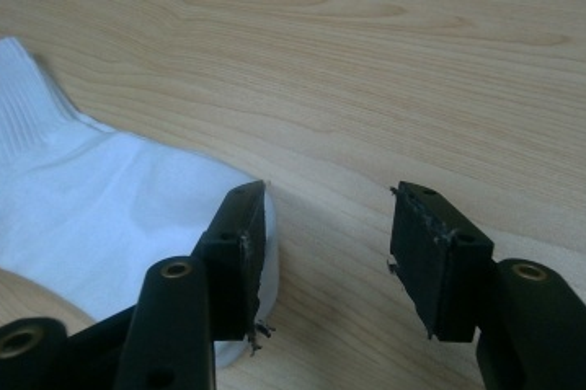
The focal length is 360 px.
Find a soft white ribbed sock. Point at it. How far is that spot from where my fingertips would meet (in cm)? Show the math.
Where the fingertips would meet: at (322, 222), depth ≈ 11.2 cm
Soft white ribbed sock: at (82, 201), depth ≈ 18.5 cm
Forward = object depth − fingertip depth = 18.5 − 11.2 = 7.3 cm
Right of the fingertips ≈ -12.0 cm
Down from the fingertips ≈ -0.6 cm
Total distance = √(forward² + right² + down²) = √(7.3² + (-12.0)² + (-0.6)²) = 14.1 cm
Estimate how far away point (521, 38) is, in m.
0.184
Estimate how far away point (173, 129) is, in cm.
19.9
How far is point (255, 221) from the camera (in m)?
0.091
